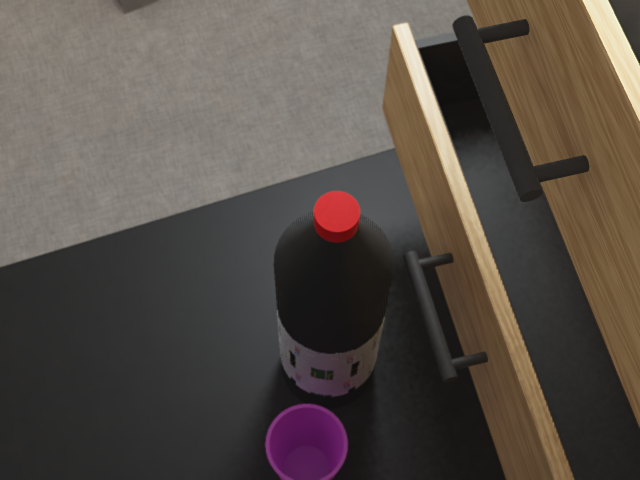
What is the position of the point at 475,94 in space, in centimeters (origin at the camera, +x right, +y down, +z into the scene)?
(13.8, -12.9, 84.5)

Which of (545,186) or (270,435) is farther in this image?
(270,435)

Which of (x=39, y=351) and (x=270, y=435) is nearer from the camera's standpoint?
(x=270, y=435)

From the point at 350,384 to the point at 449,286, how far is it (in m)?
0.14

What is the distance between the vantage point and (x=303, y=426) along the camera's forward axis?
0.83m

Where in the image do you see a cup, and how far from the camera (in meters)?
[306, 443], 0.862 meters

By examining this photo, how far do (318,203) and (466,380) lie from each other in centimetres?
34.3

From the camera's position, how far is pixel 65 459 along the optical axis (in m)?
0.86

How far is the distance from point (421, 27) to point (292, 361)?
1.49 m

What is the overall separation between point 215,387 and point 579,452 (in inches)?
13.50

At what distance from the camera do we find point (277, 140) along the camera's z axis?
2.01 meters

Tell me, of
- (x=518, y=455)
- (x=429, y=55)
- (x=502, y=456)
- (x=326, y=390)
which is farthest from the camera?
(x=326, y=390)

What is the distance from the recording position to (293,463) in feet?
2.82

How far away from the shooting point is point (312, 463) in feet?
2.82

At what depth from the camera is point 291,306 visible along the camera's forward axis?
690 mm

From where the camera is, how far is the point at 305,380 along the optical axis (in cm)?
82.5

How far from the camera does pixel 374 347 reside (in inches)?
31.07

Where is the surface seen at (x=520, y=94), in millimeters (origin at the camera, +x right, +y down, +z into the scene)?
(106, -77, 503)
